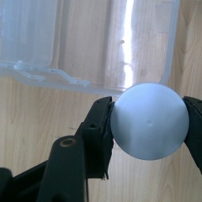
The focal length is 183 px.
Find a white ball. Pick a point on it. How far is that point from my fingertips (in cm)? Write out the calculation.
Where the fingertips would meet: at (144, 113), depth ~ 11.4 cm
White ball: at (149, 120), depth ~ 9.0 cm
Ahead = object depth - fingertip depth = 9.0 - 11.4 = -2.4 cm
Right of the fingertips ~ 0.1 cm
Down from the fingertips ~ 0.2 cm
Straight-line distance = sqrt(ahead**2 + right**2 + down**2) = sqrt((-2.4)**2 + 0.1**2 + 0.2**2) = 2.4 cm
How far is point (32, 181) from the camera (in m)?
0.07
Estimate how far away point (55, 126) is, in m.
0.32
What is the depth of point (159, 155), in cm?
9.2
